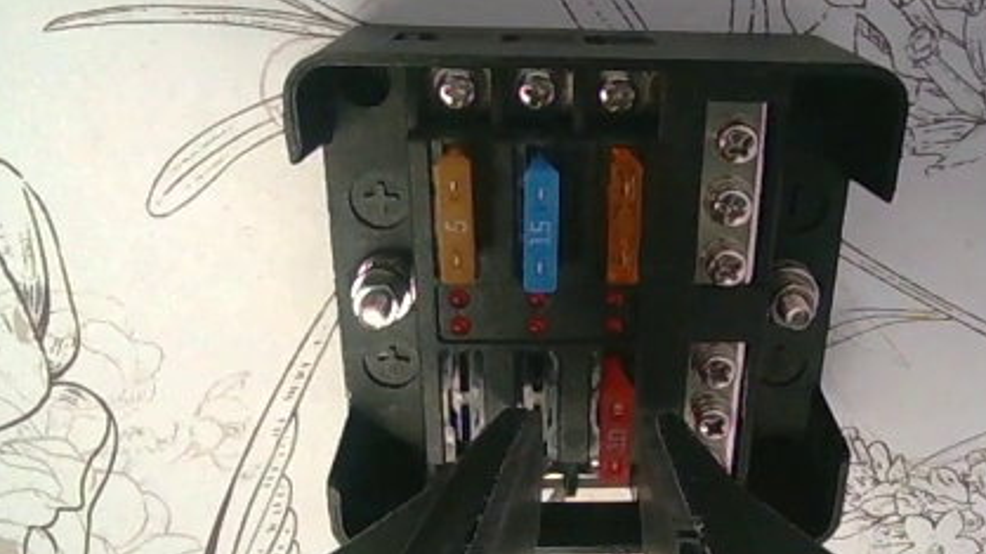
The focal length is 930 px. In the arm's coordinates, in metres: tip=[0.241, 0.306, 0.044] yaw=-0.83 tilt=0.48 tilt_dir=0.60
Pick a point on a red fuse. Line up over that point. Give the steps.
Red fuse: pixel (614, 406)
Going straight down, the gripper lands at: (566, 403)
Error right in the picture ≈ 0.008 m
Error up in the picture ≈ 0.000 m
Picture right, in the arm's axes = (cos(yaw), sin(yaw)) = (cos(-0.83), sin(-0.83)) = (0.675, -0.738)
Picture up, in the arm's axes = (-sin(yaw), cos(yaw)) = (0.738, 0.675)
Move = error right * picture right + error up * picture up = 0.008 * (0.675, -0.738) + 0.000 * (0.738, 0.675) = (0.005, -0.006) m
New position = tip + move = (0.241, 0.306) + (0.005, -0.006) = (0.246, 0.300) m
Length of the move = sqrt(0.005^2 + (-0.006)^2) = 0.008 m
Lined up already (within 0.02 m)? 0.008 < 0.02, so yes
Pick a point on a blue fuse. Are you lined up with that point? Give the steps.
Blue fuse: pixel (541, 177)
Going straight down, the gripper lands at: (566, 403)
Error right in the picture ≈ -0.003 m
Error up in the picture ≈ 0.042 m
Picture right, in the arm's axes = (cos(yaw), sin(yaw)) = (cos(-0.83), sin(-0.83)) = (0.675, -0.738)
Picture up, in the arm's axes = (-sin(yaw), cos(yaw)) = (0.738, 0.675)
Move = error right * picture right + error up * picture up = -0.003 * (0.675, -0.738) + 0.042 * (0.738, 0.675) = (0.029, 0.031) m
New position = tip + move = (0.241, 0.306) + (0.029, 0.031) = (0.270, 0.337) m
Length of the move = sqrt(0.029^2 + 0.031^2) = 0.042 m
Lined up (within 0.02 m)? 0.042 >= 0.02, so no
